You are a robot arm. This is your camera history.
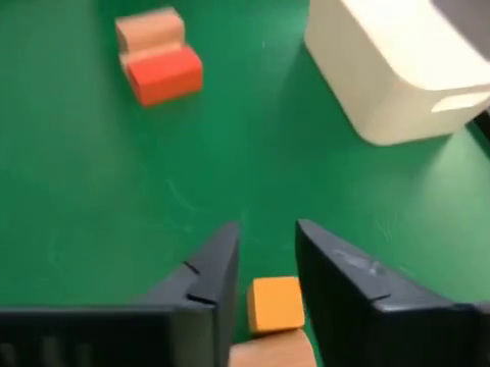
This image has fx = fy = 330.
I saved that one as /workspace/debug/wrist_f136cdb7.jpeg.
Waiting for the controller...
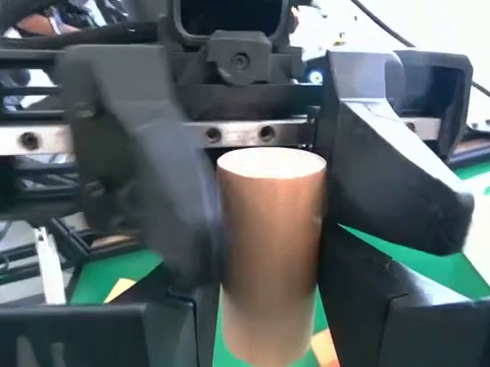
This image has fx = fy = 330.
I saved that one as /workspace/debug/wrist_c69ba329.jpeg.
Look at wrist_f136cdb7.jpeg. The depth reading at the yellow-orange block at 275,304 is eight inches.
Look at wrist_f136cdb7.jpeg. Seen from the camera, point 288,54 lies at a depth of fifteen inches.
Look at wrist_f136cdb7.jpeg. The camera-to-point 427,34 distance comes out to fourteen inches.
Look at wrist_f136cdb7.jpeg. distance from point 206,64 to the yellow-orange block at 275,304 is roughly ten inches
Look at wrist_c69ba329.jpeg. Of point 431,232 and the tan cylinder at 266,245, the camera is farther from the tan cylinder at 266,245.
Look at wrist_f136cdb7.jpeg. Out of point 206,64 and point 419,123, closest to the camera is point 419,123.
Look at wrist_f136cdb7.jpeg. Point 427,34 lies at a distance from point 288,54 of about six inches.
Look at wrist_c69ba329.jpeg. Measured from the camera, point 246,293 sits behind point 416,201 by one inch.
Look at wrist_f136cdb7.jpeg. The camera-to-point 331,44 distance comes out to thirteen inches.
